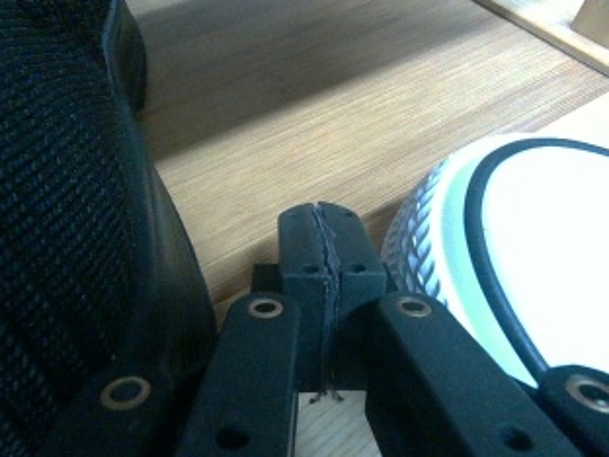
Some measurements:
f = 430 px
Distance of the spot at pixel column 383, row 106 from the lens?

Approximately 16.1 cm.

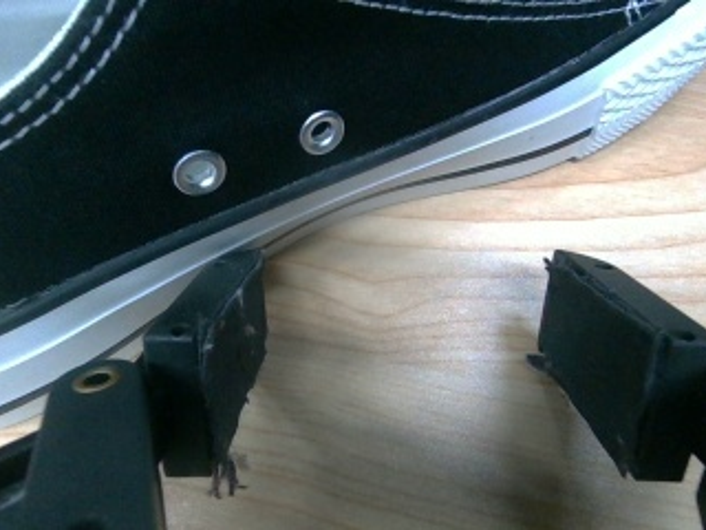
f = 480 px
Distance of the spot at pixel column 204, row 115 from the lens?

Approximately 8.4 cm.

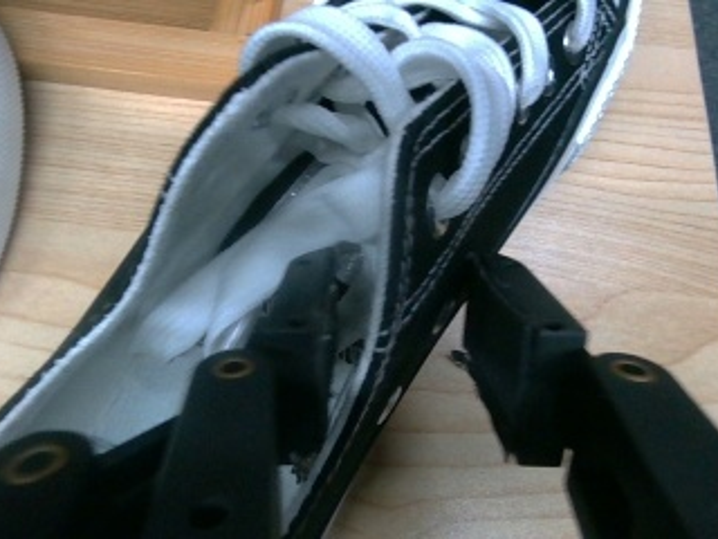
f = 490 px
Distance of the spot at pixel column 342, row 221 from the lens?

Approximately 10.1 cm.

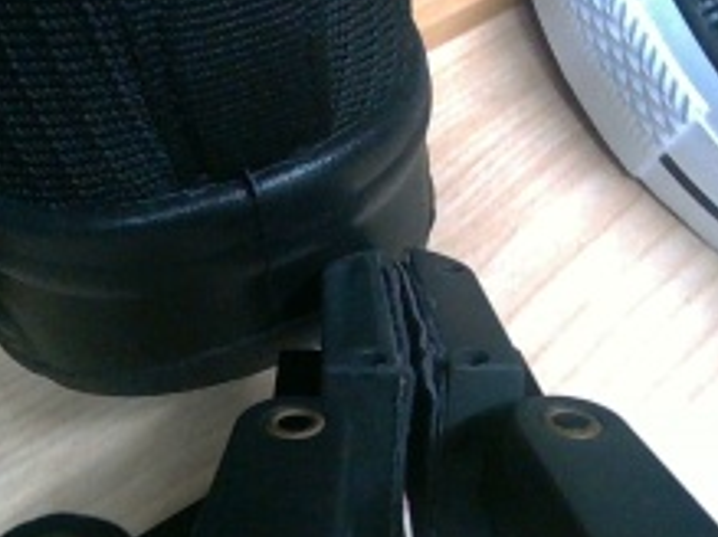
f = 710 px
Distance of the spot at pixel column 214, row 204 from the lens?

Approximately 9.7 cm.

